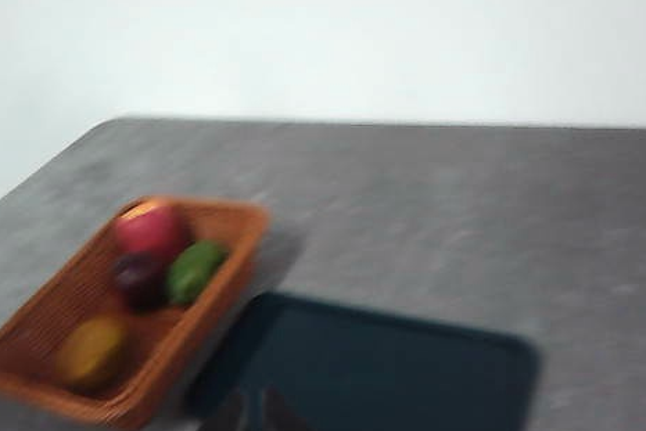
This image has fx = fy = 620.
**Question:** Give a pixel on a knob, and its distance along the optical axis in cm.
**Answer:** not in view

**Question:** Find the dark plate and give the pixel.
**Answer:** (393, 402)

